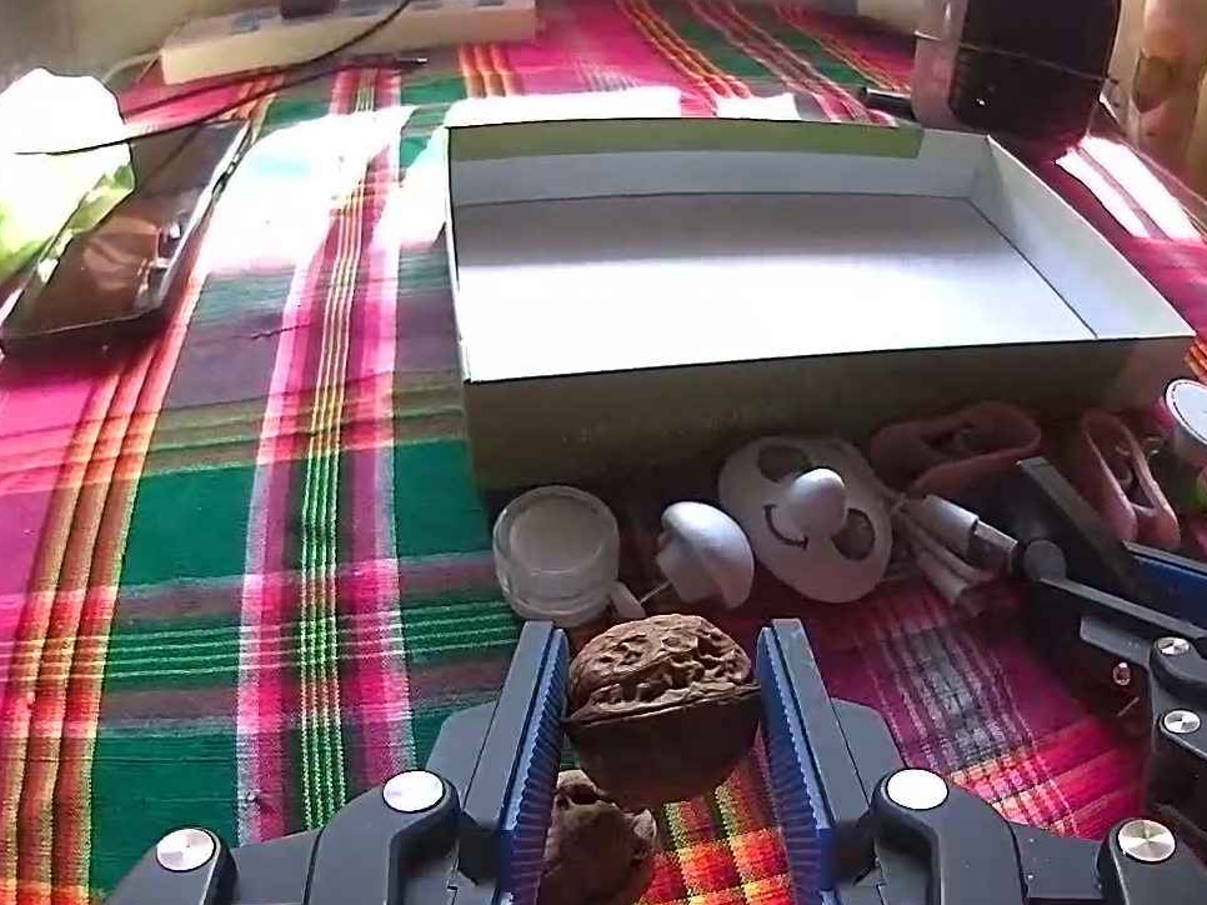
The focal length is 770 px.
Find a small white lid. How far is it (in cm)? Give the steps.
Location: (552, 536)
Edges: (494, 554), (617, 554)
Size in the image = 617 - 494 = 123 px
True size ≈ 2.6 cm
Distance = focal length · true size / size in the image = 770 · 2.6 / 123 = 16.3 cm
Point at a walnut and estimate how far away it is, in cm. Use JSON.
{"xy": [664, 694], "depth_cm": 10.6}
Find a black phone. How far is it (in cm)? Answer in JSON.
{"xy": [109, 271], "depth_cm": 23.8}
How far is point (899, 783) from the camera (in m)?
0.078
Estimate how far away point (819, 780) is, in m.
0.081
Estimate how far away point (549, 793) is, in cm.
9.2
